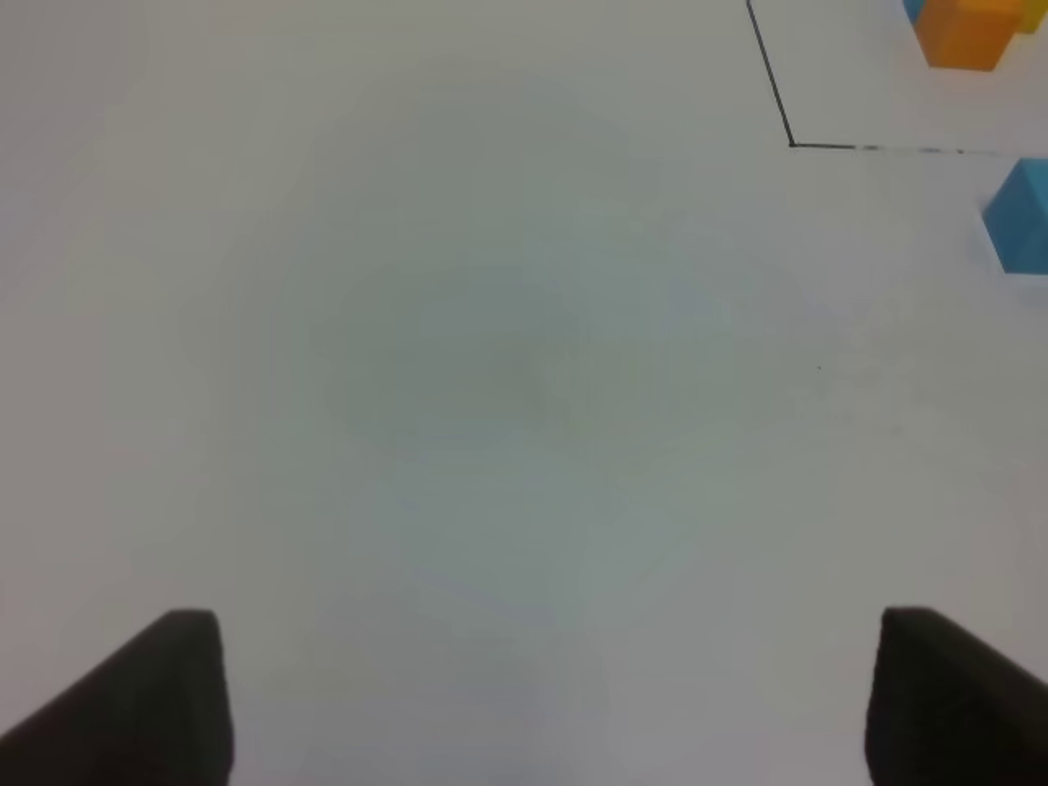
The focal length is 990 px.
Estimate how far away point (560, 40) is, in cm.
54.2
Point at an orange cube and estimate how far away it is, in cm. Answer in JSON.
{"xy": [962, 33], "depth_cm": 54.9}
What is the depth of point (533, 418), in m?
0.408
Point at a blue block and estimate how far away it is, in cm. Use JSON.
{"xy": [1017, 213], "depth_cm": 47.4}
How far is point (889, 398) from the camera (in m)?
0.433
